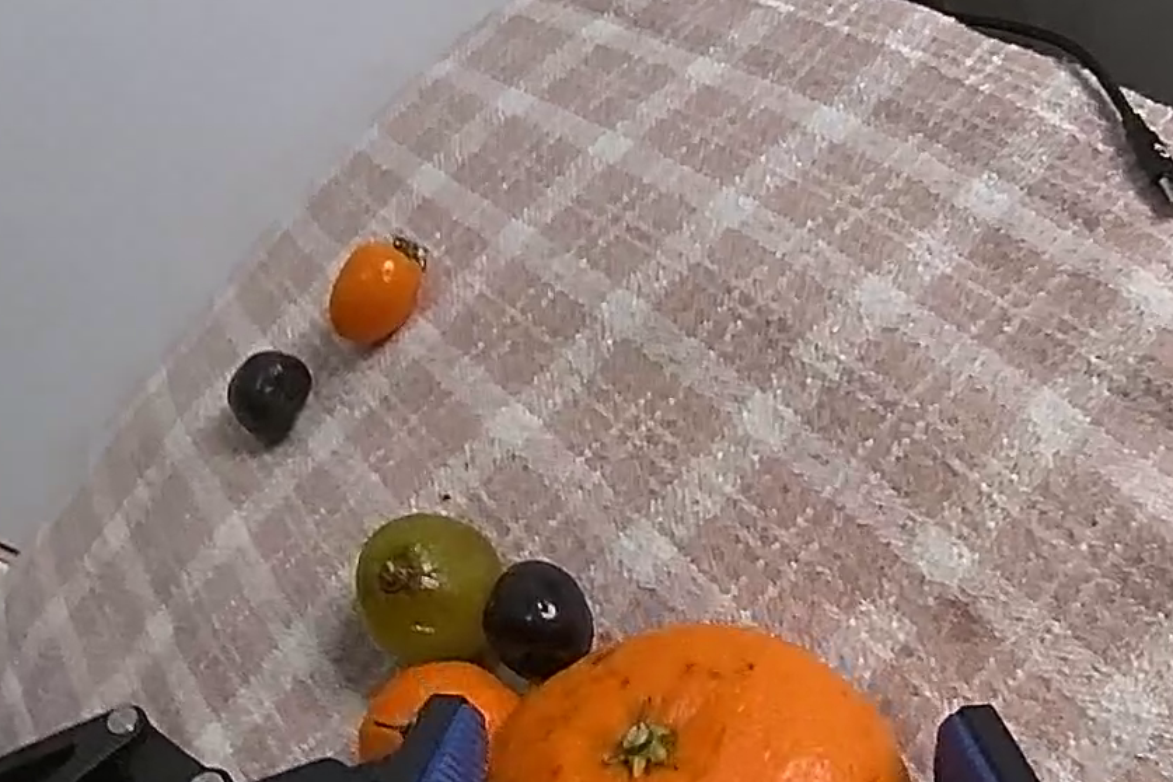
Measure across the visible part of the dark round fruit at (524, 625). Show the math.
Real size ~ 2.2 cm
Edge pixels: (491, 647), (581, 589)
Size in pixels = sqrt((581 - 491)**2 + (647 - 589)**2) = 107 px
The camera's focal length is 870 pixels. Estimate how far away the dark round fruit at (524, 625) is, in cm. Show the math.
Depth = focal length * real size / size in pixels = 870 * 2.2 / 107 = 17.9 cm
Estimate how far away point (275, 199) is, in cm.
28.7
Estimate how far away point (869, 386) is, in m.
0.181
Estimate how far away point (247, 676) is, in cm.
19.9
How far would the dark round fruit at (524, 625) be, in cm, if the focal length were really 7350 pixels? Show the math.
Depth = focal length * real size / size in pixels = 7350 * 2.2 / 107 = 151.1 cm
